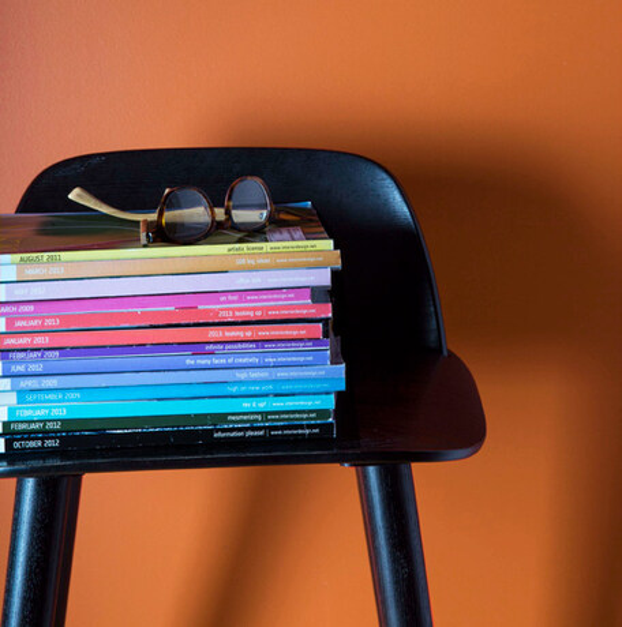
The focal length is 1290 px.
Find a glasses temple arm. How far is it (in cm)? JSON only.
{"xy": [105, 207], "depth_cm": 107.2}
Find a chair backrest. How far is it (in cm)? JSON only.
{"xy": [340, 202], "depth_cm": 131.9}
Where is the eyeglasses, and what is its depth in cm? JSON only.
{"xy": [197, 211], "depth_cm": 101.3}
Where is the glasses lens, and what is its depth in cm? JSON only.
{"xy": [186, 214], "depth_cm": 100.6}
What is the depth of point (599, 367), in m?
1.568
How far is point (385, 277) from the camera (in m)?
1.301
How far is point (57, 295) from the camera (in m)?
0.920
